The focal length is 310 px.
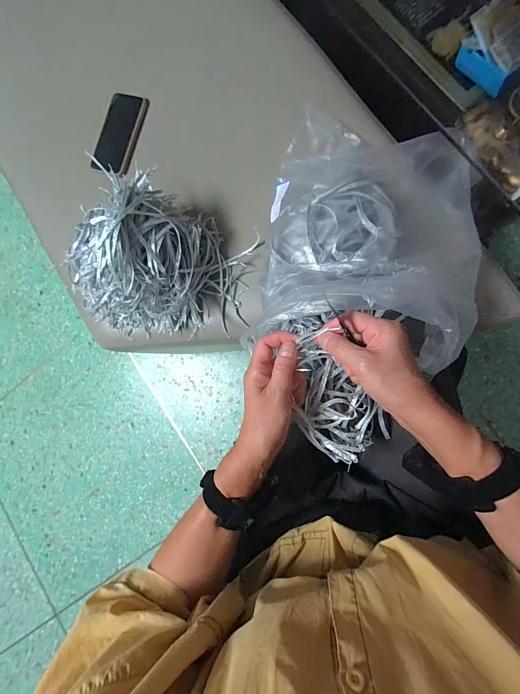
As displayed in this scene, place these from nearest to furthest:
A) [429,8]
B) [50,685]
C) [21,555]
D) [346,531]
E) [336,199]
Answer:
[50,685], [346,531], [336,199], [429,8], [21,555]

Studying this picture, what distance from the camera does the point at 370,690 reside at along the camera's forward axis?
18.8 cm

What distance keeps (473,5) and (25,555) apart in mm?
1991

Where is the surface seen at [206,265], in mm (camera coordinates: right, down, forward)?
(-91, -140, 526)

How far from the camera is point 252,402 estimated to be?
315 millimetres

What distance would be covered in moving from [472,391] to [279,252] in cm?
70.5

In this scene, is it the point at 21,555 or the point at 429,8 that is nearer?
the point at 429,8

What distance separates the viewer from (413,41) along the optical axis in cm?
88.1

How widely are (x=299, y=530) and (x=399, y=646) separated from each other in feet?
0.547

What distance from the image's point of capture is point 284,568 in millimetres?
355

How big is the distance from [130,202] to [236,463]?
36.9cm

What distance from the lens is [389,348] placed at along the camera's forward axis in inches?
10.87

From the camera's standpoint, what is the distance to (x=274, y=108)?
58.0 centimetres

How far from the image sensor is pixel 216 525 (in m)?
0.317

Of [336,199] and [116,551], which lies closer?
[336,199]

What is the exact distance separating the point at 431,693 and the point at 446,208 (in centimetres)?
53.6

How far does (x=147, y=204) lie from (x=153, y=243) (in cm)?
5.5

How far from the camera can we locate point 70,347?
103.9cm

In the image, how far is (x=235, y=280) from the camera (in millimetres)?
536

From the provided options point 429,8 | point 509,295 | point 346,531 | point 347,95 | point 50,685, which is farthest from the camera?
point 429,8

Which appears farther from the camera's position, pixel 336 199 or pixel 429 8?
pixel 429 8

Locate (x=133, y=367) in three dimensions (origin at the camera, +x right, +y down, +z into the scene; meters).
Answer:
(-0.405, 0.065, 0.987)

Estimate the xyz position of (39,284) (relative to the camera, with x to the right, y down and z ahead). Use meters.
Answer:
(-0.764, -0.218, 1.069)
